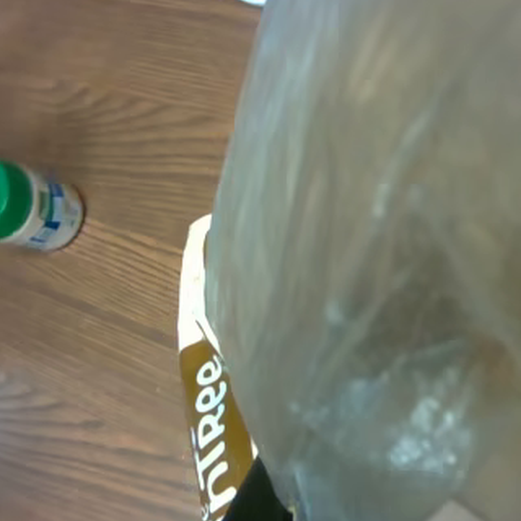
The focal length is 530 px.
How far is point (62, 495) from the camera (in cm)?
46.1
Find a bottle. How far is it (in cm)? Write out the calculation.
Pixel: (7, 205)
Endpoints: (4, 244), (24, 168)
Apparent size = √((24 - 4)² + (244 - 168)²) = 79 px
Real size ≈ 6.3 cm
Distance from the camera = focal length · real size / apparent size = 530 · 6.3 / 79 = 42.3 cm
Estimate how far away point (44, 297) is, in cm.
49.1
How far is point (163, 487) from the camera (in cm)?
43.3
